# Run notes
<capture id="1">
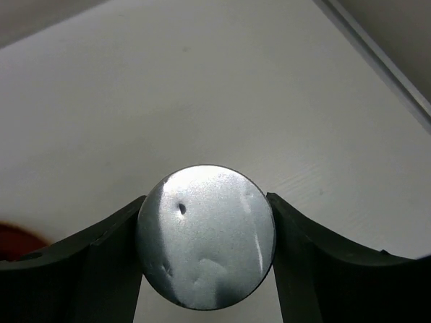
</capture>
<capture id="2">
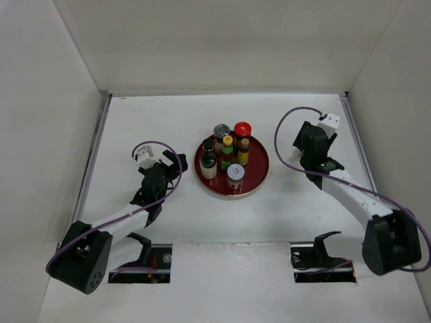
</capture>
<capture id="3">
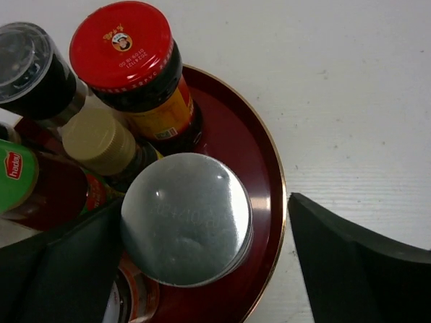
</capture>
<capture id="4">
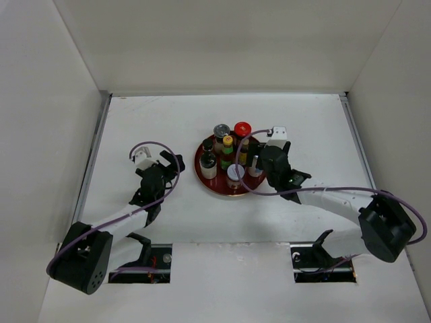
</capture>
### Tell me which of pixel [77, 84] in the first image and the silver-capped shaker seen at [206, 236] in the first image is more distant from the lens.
pixel [77, 84] in the first image

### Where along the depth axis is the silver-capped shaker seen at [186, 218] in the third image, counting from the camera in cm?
11.3 cm

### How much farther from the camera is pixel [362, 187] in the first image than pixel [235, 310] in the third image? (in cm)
6.1 cm

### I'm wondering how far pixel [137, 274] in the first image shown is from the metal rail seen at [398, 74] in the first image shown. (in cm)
37.2 cm

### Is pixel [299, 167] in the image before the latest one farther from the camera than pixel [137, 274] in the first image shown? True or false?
true

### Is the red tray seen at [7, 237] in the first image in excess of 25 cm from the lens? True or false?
true

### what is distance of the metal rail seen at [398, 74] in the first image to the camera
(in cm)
34.2 cm

